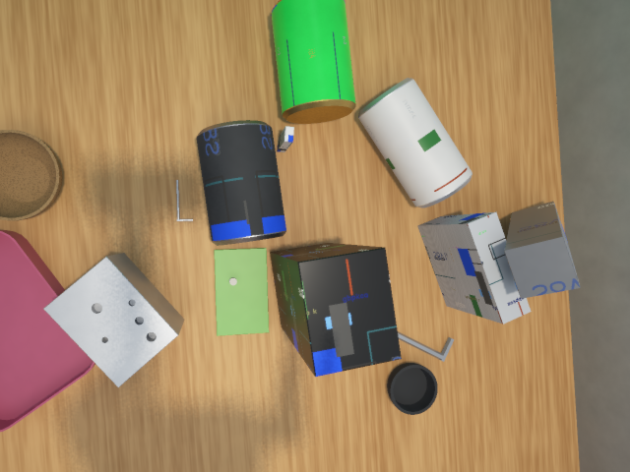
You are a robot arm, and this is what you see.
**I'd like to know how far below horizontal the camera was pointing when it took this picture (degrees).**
77

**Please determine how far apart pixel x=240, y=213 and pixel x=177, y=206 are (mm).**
94

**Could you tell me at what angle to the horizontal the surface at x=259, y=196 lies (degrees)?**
19

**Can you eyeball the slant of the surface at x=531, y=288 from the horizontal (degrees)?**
40

